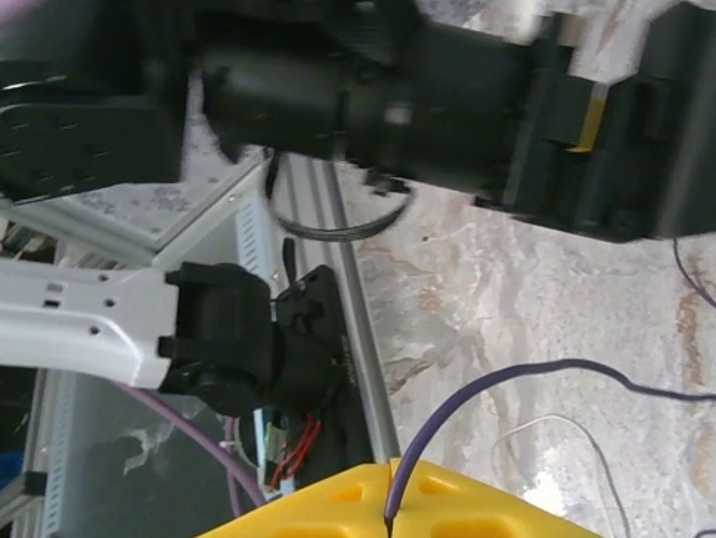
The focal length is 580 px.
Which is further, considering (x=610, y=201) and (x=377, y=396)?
(x=377, y=396)

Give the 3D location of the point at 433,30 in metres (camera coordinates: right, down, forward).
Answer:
(0.022, -0.071, 0.171)

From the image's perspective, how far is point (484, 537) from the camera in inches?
2.81

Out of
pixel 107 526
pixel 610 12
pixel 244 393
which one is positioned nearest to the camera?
pixel 244 393

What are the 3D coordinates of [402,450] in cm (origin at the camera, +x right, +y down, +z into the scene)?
(3.1, 12.4, 39.5)

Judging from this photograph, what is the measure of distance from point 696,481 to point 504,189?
19.8cm

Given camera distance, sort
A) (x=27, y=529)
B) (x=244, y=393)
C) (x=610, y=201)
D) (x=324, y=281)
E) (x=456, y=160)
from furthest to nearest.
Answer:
(x=27, y=529) → (x=324, y=281) → (x=244, y=393) → (x=456, y=160) → (x=610, y=201)

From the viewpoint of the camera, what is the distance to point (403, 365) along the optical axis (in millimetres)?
418

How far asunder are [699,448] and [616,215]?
0.19m

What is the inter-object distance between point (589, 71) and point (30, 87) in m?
0.36

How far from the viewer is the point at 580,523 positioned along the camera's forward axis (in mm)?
300

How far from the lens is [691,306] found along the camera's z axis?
0.990 ft

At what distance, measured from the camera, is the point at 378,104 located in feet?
0.57

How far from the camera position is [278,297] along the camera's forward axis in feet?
1.75

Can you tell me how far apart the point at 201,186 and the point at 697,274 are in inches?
21.59

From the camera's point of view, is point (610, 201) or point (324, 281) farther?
point (324, 281)

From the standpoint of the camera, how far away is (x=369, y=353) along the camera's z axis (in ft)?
1.45

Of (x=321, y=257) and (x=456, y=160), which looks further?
(x=321, y=257)

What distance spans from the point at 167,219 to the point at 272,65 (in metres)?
0.58

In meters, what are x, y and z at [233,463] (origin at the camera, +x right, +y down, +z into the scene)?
(-0.094, 0.147, 0.439)

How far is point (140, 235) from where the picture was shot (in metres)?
0.71

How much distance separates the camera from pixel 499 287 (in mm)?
388

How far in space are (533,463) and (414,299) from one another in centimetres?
15.1
